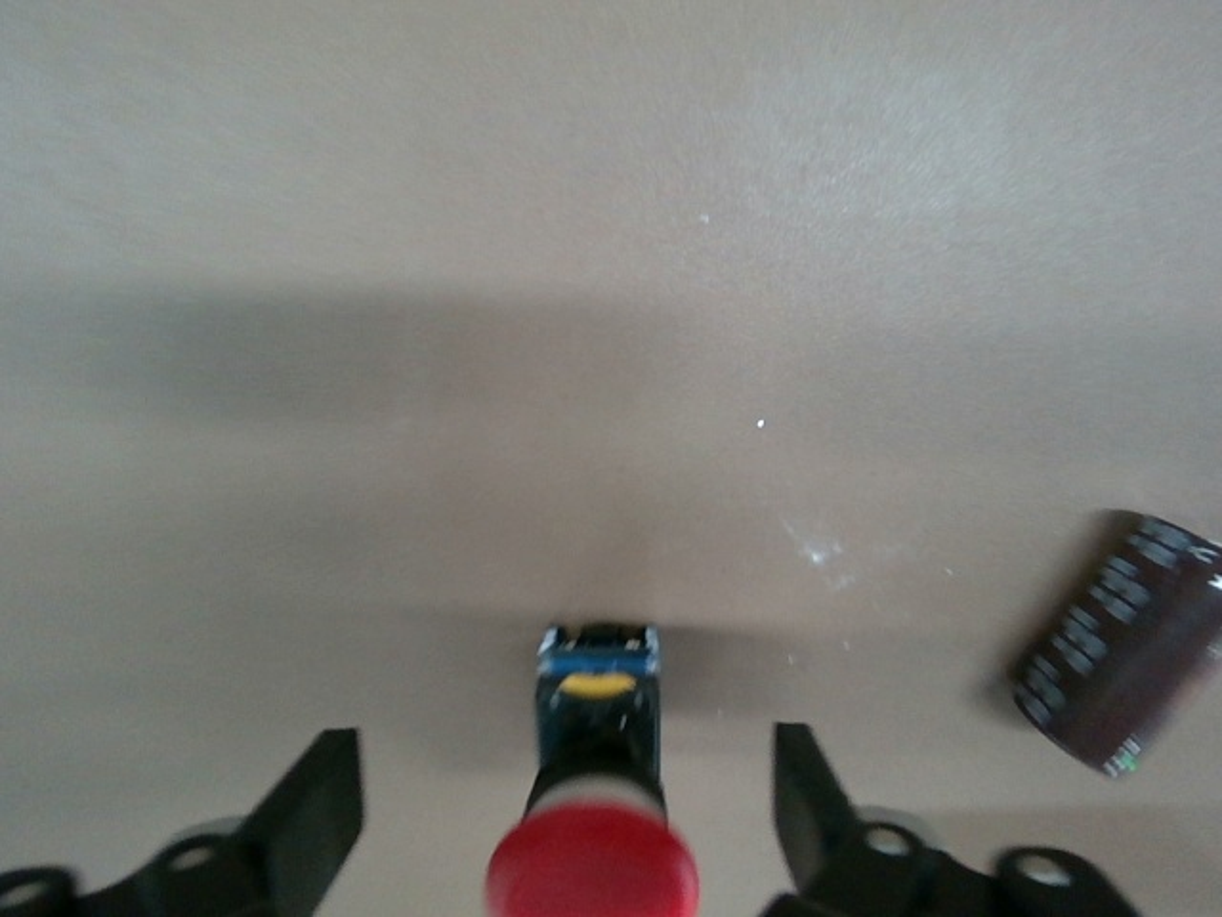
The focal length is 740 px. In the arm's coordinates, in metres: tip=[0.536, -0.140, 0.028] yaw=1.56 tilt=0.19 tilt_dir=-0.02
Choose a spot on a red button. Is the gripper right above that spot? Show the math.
Red button: pixel (594, 860)
Spot straight below the gripper: (570, 746)
Offset right in the image ≈ 0.006 m
Offset up in the image ≈ 0.003 m
Image right, in the arm's axes = (cos(yaw), sin(yaw)) = (cos(1.56), sin(1.56)) = (0.011, 1.000)
Image up, in the arm's axes = (-sin(yaw), cos(yaw)) = (-1.000, 0.011)
Move = offset right × image right + offset up × image up = 0.006 × (0.011, 1.000) + 0.003 × (-1.000, 0.011) = (-0.003, 0.006) m
Target = tip + move = (0.536, -0.140) + (-0.003, 0.006) = (0.533, -0.134) m
Length of the move = √((-0.003)² + 0.006²) = 0.007 m
Lined up (within 0.02 m)? 0.007 < 0.02, so yes
